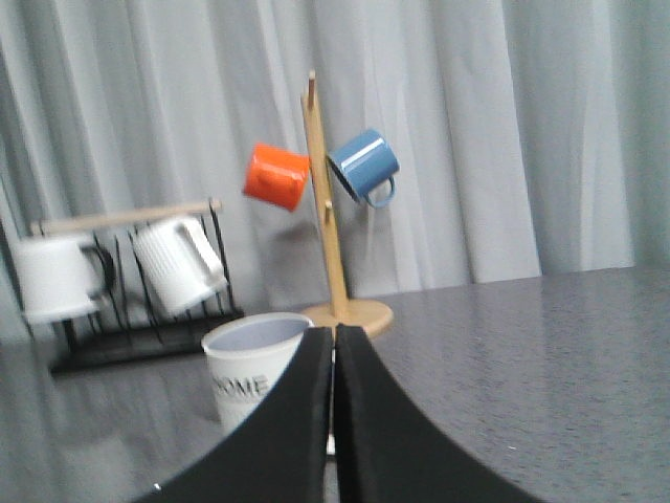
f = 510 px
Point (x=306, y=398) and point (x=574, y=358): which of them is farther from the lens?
Point (x=574, y=358).
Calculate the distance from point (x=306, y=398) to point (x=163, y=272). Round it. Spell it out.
Fifty-eight centimetres.
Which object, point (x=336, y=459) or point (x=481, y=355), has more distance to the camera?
Point (x=481, y=355).
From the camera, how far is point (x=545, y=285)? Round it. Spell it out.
Seventy-one centimetres.
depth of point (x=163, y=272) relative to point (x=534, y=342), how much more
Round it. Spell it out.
Nine centimetres.
